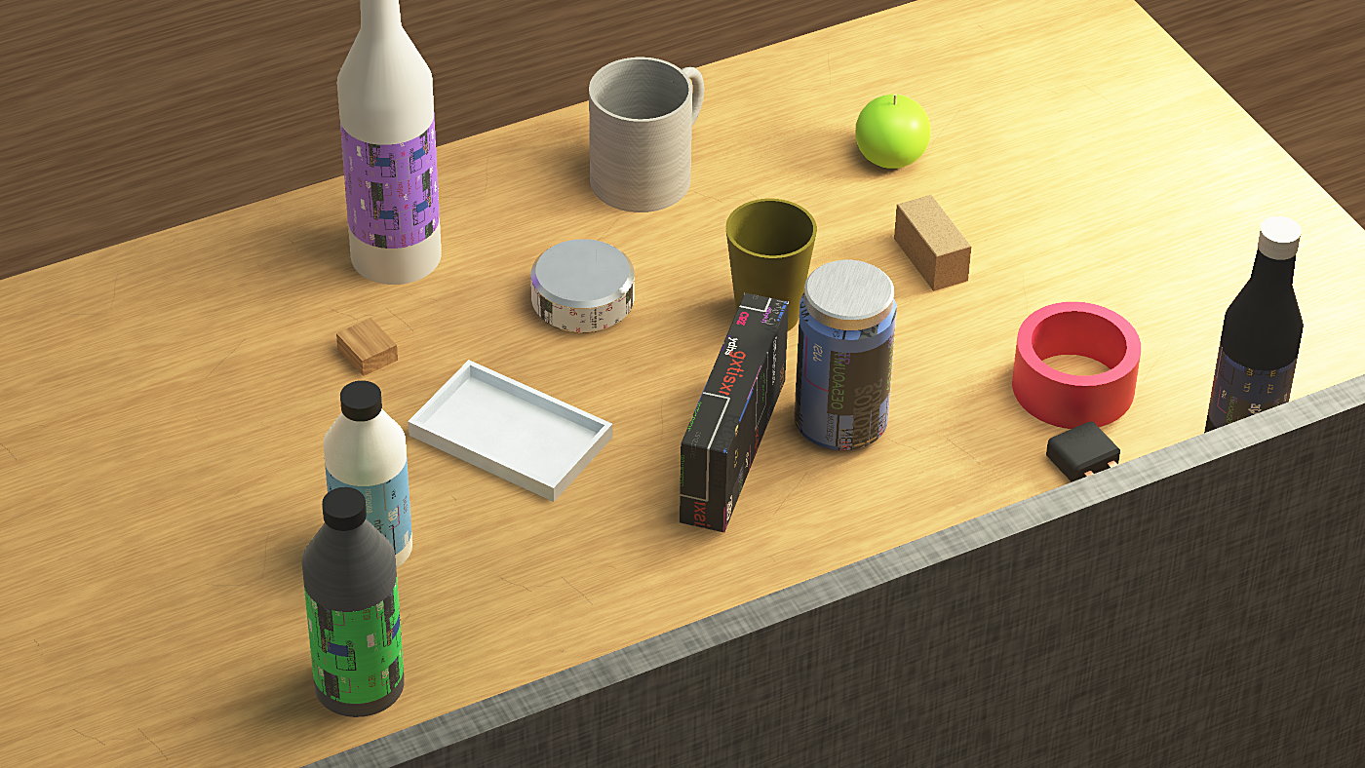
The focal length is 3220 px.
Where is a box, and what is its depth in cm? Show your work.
Pixel: (733, 412)
Edge pixels: (688, 523), (777, 300)
Apparent size = √((777 - 688)² + (523 - 300)²) = 240 px
True size ≈ 19.6 cm
Depth = focal length · true size / apparent size = 3220 · 19.6 / 240 = 263.0 cm
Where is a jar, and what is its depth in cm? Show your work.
Pixel: (844, 355)
Edge pixels: (839, 450), (851, 260)
Apparent size = √((851 - 839)² + (450 - 260)²) = 190 px
True size ≈ 15.4 cm
Depth = focal length · true size / apparent size = 3220 · 15.4 / 190 = 261.0 cm
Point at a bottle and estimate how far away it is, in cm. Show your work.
Pixel: (353, 610)
Edge pixels: (306, 605), (397, 598)
Apparent size = √((397 - 306)² + (605 - 598)²) = 91 px
True size ≈ 6.4 cm
Depth = focal length · true size / apparent size = 3220 · 6.4 / 91 = 226.5 cm
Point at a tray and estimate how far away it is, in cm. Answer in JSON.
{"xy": [511, 430], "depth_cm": 254.6}
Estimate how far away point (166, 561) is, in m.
2.443
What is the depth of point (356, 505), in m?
2.225
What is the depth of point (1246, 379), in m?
2.453
